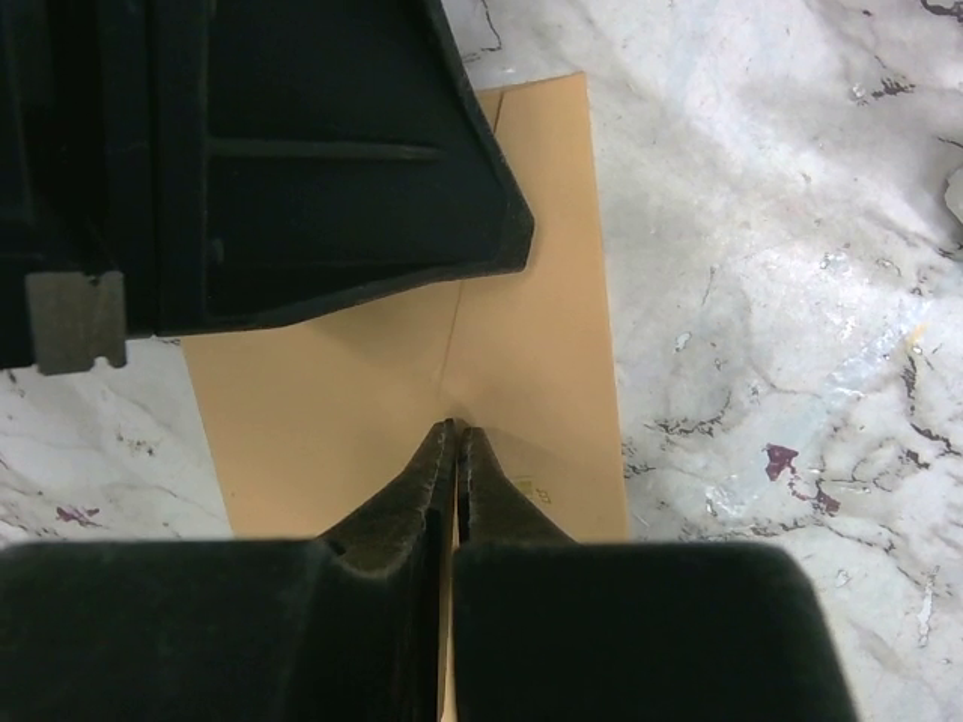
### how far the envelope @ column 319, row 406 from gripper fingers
39 mm

